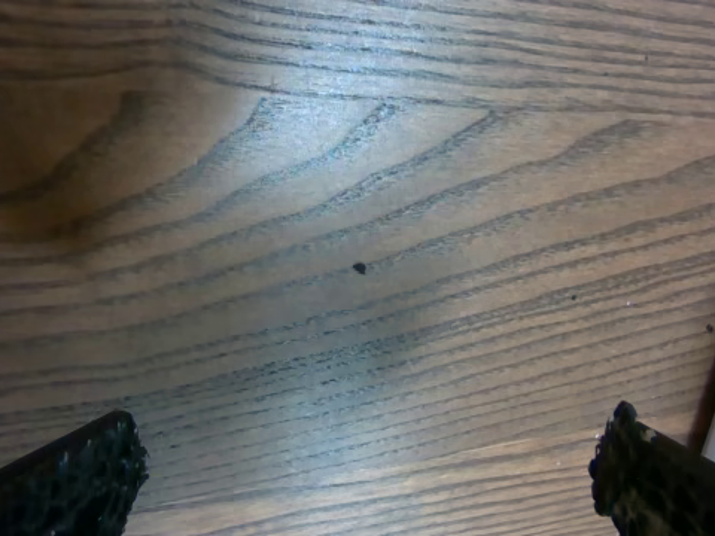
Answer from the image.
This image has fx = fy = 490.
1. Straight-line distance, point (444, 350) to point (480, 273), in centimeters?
2.8 centimeters
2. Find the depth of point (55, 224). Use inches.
4.7 inches
